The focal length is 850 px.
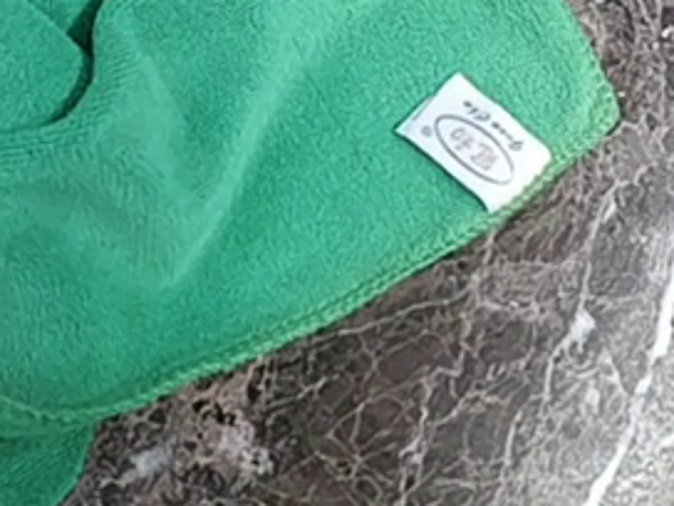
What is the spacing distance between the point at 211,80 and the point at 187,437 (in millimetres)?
92

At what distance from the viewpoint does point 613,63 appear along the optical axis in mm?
233

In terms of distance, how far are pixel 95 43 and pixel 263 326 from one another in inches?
3.19

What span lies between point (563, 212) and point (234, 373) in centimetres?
9.9

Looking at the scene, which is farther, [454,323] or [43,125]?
[454,323]

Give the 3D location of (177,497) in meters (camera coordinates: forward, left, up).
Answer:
(0.217, 0.040, -0.065)

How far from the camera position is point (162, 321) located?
209mm

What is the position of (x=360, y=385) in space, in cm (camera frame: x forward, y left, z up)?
(22.2, -0.7, -3.4)

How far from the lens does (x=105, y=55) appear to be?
19.1 cm

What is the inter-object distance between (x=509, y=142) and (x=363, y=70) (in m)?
0.043

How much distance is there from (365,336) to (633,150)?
0.300ft

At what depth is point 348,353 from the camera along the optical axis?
0.730 feet

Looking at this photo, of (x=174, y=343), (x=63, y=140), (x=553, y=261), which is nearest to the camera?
(x=63, y=140)

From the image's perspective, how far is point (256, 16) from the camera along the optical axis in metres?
0.204

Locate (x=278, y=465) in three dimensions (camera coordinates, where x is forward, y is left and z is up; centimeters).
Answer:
(21.9, 1.4, -5.5)

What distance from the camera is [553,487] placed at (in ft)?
0.735

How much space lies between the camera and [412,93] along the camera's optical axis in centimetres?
22.4

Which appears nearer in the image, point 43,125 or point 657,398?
point 43,125

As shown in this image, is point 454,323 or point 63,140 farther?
point 454,323

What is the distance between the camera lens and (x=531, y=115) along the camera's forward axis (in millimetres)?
226

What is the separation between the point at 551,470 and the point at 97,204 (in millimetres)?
138

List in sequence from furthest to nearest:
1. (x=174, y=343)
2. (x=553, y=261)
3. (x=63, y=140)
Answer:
(x=553, y=261) > (x=174, y=343) > (x=63, y=140)

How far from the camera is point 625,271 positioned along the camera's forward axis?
22.9 cm
